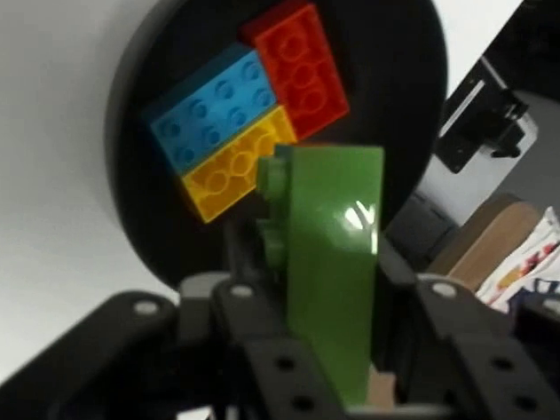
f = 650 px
nearer the camera? the surface at [214, 81] or the studded green block at [335, 260]
The studded green block at [335, 260] is nearer the lens.
nearer the camera? the surface at [326, 177] or the surface at [318, 32]
The surface at [326, 177] is nearer the lens.
nearer the camera? the surface at [370, 18] or the surface at [257, 281]
The surface at [257, 281] is nearer the lens.
nearer the camera? the surface at [207, 217] or the surface at [366, 369]
The surface at [366, 369] is nearer the lens.
Can you measure the studded green block at [335, 260] to the surface at [214, 81] in cm?
16.6 cm
Length of the straight line joining the surface at [318, 32] and the surface at [370, 18] in cm?
About 2.4 cm apart.
How far is the surface at [207, 217] to the surface at [257, 281] in cm?
Roughly 20.4 cm.
